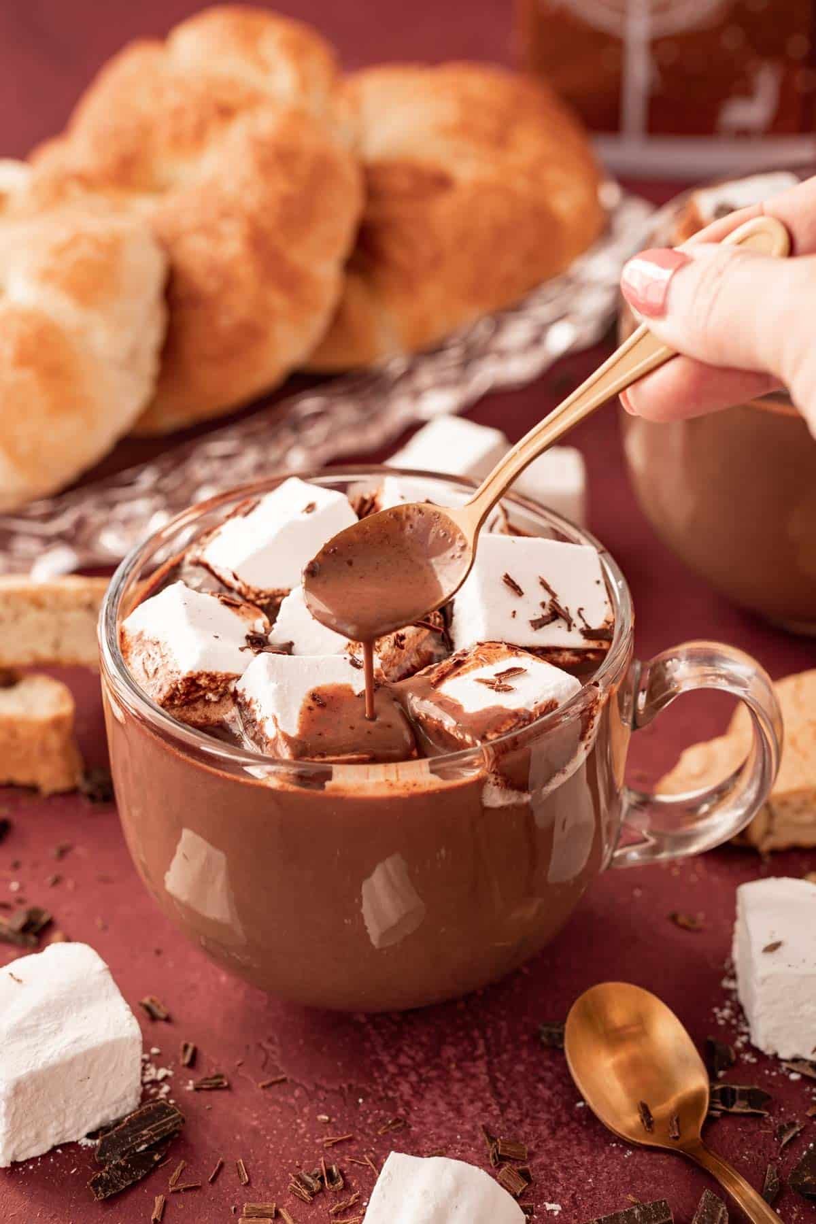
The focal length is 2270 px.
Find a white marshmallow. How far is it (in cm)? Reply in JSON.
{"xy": [277, 538], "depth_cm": 46.8}
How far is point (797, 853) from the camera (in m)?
0.53
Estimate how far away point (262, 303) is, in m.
0.66
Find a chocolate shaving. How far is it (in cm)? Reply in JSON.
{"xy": [141, 1131], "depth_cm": 45.5}
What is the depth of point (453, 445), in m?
0.60
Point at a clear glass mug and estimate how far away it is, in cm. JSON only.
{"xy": [409, 825], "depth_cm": 42.3}
